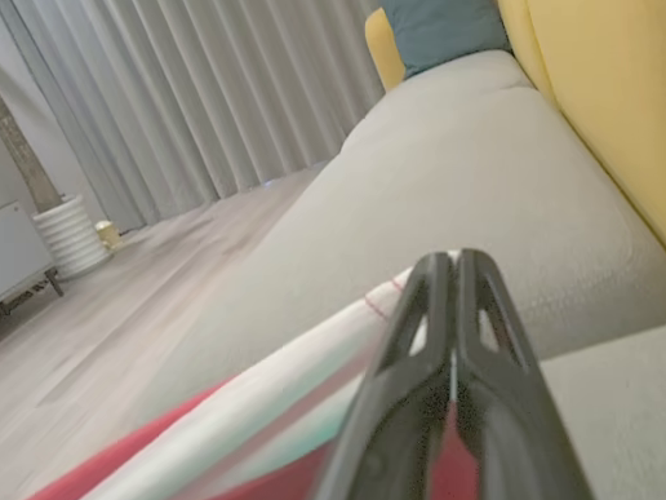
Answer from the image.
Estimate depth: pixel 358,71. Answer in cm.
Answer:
Roughly 367.0 cm from the viewpoint.
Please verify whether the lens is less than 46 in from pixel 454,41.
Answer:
nope
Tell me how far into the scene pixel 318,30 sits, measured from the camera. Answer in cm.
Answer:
Maybe 363.5 cm.
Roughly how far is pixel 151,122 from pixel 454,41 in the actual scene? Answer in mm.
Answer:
~2150 mm
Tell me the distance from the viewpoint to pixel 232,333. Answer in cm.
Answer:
69.2 cm or so.
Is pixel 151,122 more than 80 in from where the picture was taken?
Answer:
yep
